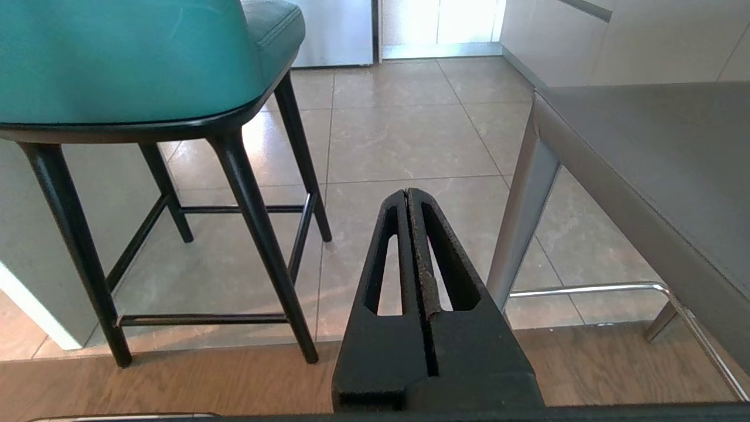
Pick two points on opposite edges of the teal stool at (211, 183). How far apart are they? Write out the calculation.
Actual size ≈ 51.9 cm
Edges: (38, 183), (317, 183)
Size in pixels = 317 - 38 = 279 px
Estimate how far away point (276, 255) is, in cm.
65.2
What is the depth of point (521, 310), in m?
0.905
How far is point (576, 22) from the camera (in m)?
1.443
